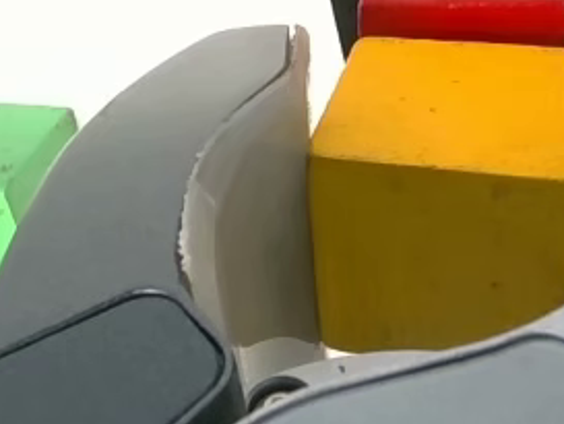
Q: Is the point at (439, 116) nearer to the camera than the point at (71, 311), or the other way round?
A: the point at (71, 311)
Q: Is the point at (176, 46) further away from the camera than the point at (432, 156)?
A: yep
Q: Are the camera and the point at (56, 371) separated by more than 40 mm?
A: yep
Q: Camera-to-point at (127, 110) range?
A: 97 mm
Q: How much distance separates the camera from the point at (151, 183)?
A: 87 mm
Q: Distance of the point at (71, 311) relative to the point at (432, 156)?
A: 57 mm
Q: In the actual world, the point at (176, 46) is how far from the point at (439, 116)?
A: 113 mm
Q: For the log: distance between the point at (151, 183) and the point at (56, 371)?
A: 23 mm
